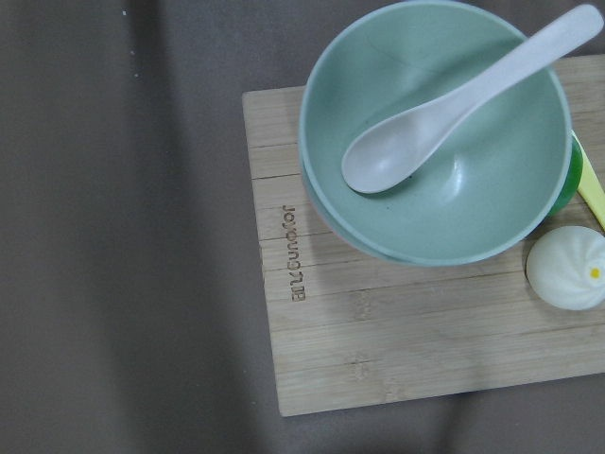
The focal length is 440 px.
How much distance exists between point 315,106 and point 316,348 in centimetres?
17.8

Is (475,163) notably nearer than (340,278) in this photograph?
Yes

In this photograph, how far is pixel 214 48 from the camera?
1.077ft

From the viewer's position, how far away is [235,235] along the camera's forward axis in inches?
13.00

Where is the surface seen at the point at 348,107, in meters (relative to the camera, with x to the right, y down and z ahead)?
(0.026, -0.069, 0.254)

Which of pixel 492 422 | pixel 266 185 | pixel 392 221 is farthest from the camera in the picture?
pixel 492 422

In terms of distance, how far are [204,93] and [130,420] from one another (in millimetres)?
253

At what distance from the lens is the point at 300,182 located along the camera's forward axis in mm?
315

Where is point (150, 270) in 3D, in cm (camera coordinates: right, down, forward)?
(-11.5, 3.4, 32.8)

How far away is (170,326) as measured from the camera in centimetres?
32.9

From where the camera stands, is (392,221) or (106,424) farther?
(106,424)

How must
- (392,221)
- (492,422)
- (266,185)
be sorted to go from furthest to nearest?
(492,422) → (266,185) → (392,221)

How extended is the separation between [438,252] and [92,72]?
0.279 meters

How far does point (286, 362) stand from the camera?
31.8cm

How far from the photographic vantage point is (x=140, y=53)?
326mm

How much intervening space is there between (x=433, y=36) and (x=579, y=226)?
0.626 ft

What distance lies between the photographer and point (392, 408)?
33.6 cm

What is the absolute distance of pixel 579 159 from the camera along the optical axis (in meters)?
0.278

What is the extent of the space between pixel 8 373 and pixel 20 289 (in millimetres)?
63

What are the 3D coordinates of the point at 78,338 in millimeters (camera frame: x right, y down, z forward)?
(-168, 84, 327)

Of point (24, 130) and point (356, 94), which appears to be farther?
point (24, 130)

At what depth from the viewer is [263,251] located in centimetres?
31.5

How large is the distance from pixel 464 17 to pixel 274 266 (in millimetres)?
194
